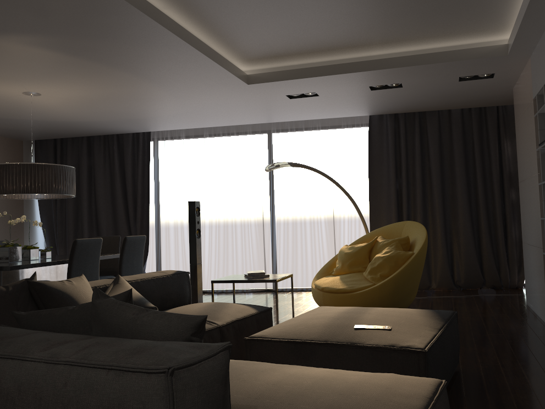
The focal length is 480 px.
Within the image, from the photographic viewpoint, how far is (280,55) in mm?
4798

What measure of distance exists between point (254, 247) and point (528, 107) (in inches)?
173

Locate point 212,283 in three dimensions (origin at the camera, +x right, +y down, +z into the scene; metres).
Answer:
(-0.51, 0.68, 4.27)

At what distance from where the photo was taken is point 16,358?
152 centimetres

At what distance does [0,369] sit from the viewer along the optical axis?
1537mm

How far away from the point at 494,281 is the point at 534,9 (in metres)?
4.17

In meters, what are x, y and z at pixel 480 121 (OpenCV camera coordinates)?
(2.89, -1.15, 6.43)

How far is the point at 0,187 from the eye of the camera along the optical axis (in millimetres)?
4973

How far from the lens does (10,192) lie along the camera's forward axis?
4.96 meters

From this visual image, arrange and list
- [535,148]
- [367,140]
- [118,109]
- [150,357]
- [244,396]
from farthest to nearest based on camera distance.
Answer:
[367,140], [118,109], [535,148], [244,396], [150,357]

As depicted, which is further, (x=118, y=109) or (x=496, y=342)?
(x=118, y=109)

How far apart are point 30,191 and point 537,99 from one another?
16.0 feet

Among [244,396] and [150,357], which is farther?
[244,396]

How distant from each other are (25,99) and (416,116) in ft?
15.8

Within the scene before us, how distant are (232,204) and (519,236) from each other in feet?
13.9

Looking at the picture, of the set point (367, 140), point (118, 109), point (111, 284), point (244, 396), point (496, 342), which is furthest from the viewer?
point (367, 140)

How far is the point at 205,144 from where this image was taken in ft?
25.5

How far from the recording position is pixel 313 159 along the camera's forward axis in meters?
7.38

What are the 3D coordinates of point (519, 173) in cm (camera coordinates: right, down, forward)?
(282, -36, 527)

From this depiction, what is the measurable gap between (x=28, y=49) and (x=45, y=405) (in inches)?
138

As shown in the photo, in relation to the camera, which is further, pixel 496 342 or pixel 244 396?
pixel 496 342

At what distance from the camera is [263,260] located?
295 inches

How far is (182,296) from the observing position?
160 inches
